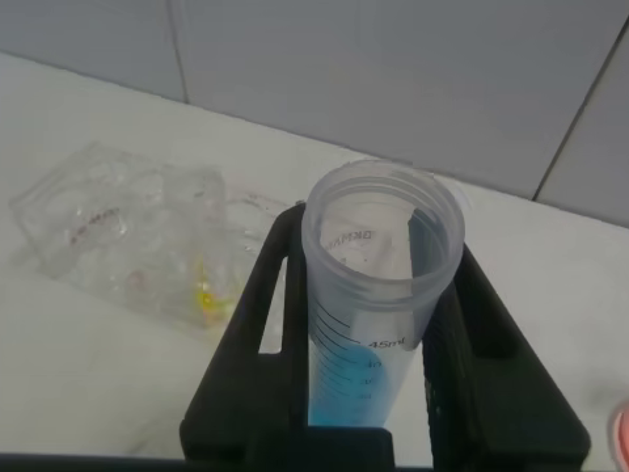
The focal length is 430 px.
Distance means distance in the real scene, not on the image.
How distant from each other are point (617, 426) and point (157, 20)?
20.88 inches

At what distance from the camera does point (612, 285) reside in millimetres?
338

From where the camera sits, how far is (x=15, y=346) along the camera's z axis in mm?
282

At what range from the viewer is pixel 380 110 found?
0.413 m

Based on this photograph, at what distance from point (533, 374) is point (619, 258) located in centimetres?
36.4

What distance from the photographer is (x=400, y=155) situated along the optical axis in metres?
0.439

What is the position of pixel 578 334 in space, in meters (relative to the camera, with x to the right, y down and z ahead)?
(0.194, 0.072, 0.304)

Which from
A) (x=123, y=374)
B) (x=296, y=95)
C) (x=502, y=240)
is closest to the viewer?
(x=123, y=374)

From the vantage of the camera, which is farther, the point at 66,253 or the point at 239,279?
the point at 66,253

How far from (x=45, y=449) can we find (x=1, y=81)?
1.574 ft

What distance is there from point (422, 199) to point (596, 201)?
357mm

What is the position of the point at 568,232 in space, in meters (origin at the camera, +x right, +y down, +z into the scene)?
(0.232, -0.003, 0.381)

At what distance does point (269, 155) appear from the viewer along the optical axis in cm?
44.4

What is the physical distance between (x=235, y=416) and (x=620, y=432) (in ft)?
0.948

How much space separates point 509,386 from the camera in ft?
0.234

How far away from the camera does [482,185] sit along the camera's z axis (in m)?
0.420

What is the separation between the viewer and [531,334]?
0.992 ft

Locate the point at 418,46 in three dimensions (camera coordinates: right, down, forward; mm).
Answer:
(88, -160, 358)

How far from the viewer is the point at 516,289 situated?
33.2 cm

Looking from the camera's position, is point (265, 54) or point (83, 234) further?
point (265, 54)

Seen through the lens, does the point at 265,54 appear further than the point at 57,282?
Yes

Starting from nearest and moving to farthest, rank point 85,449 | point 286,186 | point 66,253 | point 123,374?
1. point 85,449
2. point 123,374
3. point 66,253
4. point 286,186

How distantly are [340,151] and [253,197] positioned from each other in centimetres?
11.8
